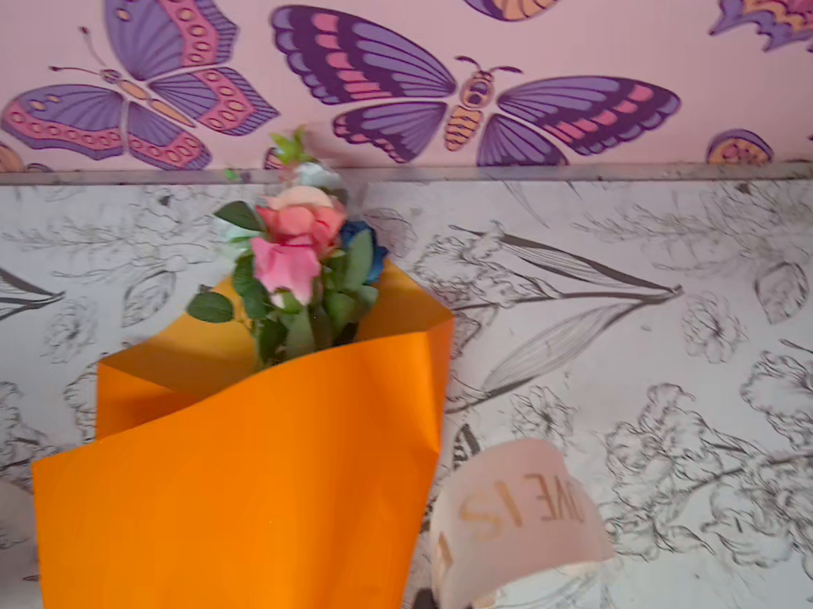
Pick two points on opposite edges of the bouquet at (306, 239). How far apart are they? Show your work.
Physical span ≈ 11.8 cm
Endpoints: (236, 262), (364, 222)
Apparent span = sqrt((364 - 236)^2 + (262 - 222)^2) = 134 px
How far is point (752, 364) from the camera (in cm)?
41.8
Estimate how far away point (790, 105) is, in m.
0.458
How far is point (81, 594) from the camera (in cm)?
28.6
